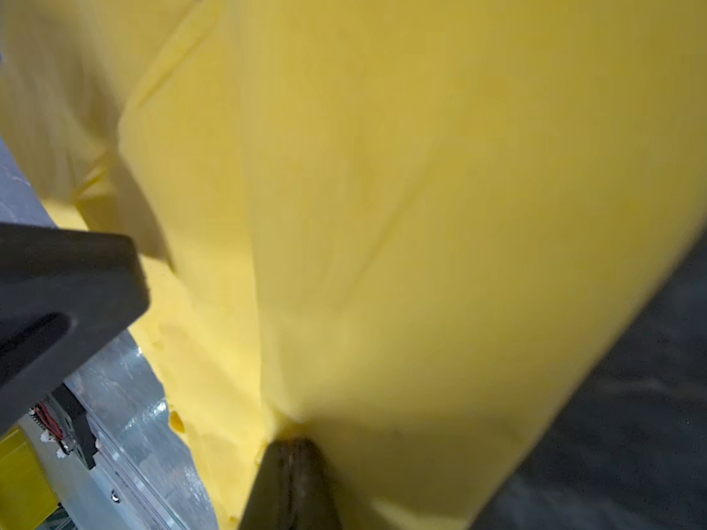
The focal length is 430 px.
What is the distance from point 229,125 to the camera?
64mm

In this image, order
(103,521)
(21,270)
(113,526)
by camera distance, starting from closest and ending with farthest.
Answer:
(21,270) < (113,526) < (103,521)

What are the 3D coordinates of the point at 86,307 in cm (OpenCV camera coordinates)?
(-5.4, 0.8, 8.1)

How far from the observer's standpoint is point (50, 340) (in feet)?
0.266

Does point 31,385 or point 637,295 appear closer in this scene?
point 637,295

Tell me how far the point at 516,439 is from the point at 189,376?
83 millimetres

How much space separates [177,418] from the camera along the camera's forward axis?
0.450 feet

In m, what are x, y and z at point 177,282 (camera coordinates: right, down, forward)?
(-0.041, 0.004, 0.096)

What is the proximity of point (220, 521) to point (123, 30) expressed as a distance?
0.079 metres

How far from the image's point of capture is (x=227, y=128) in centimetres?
6.4

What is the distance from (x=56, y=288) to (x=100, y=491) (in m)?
0.383

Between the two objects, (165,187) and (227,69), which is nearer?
(227,69)

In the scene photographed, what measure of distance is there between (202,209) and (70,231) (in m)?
0.030

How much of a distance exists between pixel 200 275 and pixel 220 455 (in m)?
0.062

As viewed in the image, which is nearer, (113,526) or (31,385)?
(31,385)

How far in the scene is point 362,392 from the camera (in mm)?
74

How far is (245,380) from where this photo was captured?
0.099 m

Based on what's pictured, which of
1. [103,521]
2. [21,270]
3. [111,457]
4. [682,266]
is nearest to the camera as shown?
[682,266]

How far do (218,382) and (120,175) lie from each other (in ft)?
0.175

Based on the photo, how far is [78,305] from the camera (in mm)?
79

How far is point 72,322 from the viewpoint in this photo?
0.081 m

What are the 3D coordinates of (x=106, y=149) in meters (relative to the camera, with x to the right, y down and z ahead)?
(-0.058, -0.026, 0.092)

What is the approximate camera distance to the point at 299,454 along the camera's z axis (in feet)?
0.292
